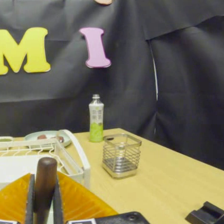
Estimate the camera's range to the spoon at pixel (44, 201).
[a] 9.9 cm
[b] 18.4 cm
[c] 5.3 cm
a
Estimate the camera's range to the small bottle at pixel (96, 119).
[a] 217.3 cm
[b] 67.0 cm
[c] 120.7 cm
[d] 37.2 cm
b
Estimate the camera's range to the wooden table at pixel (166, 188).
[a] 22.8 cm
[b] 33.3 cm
b
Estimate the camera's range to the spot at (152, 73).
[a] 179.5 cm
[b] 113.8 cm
b
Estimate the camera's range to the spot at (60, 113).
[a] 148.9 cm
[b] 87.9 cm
b
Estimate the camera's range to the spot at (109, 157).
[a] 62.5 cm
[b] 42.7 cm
b
